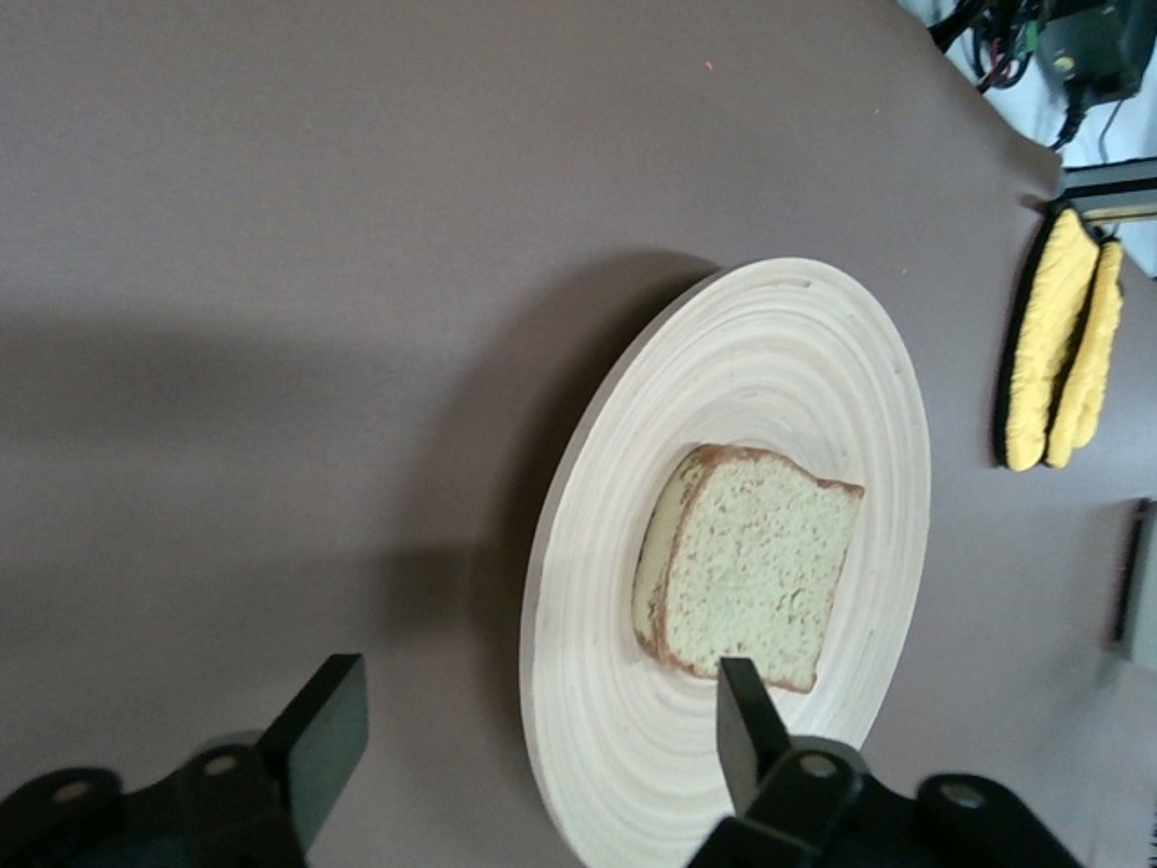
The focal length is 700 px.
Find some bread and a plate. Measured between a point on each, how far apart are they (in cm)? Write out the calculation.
Bread: pixel (749, 534), depth ~ 33.1 cm
Plate: pixel (781, 357), depth ~ 34.4 cm
Gap in the image plane ~ 8.7 cm
Depth gap = 34.4 - 33.1 = 1.3 cm
Straight-line distance = sqrt(gap in the image plane**2 + depth gap**2) = sqrt(8.7**2 + 1.3**2) = 8.8 cm
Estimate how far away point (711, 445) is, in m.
0.32
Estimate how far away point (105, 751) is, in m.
0.20
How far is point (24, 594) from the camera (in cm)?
18.1
